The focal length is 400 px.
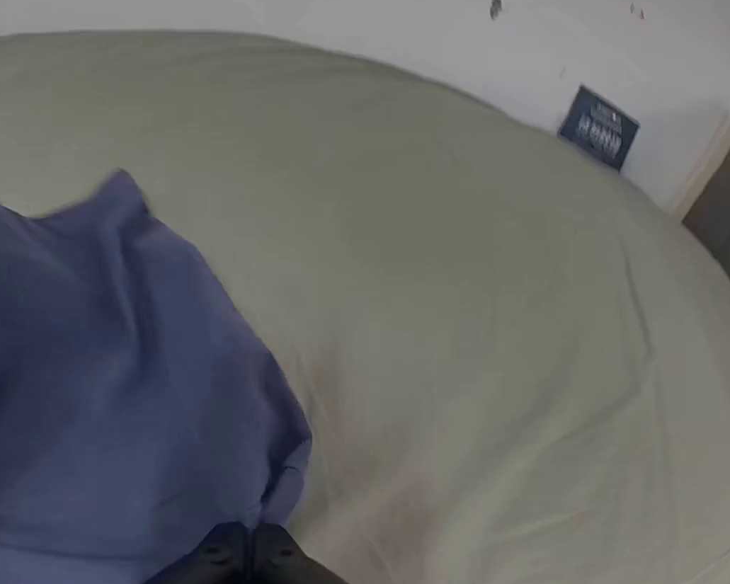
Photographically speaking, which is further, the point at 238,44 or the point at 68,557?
the point at 238,44

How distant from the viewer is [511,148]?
1.648ft

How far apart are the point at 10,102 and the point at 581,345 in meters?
0.541

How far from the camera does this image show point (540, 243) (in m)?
0.333

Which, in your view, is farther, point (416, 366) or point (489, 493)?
point (416, 366)

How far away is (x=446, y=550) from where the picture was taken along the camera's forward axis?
140 mm

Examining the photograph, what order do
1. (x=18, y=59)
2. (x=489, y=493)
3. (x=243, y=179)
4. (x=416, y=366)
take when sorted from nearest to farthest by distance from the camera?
1. (x=489, y=493)
2. (x=416, y=366)
3. (x=243, y=179)
4. (x=18, y=59)

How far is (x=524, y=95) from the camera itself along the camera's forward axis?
74.6 cm

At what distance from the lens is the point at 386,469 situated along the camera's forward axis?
155 millimetres

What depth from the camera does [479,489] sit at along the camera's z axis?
0.535 feet

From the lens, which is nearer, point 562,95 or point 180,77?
point 180,77

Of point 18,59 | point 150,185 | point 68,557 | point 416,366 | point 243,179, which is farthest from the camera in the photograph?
point 18,59

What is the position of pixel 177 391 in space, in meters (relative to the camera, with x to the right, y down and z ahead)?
(-0.070, 0.037, 0.136)

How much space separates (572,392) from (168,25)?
86.7 cm

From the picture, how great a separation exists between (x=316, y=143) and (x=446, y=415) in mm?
239

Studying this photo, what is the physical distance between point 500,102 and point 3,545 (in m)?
0.926

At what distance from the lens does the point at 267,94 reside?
0.379m

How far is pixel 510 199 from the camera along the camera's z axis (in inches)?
14.64

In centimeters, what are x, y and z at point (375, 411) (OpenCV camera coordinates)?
(0.6, 5.1, 17.1)

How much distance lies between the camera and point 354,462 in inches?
5.98

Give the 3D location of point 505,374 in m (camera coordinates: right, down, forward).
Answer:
(0.079, 0.042, 0.214)

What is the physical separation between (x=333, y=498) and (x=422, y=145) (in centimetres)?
34.3

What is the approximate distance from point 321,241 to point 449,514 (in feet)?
0.524
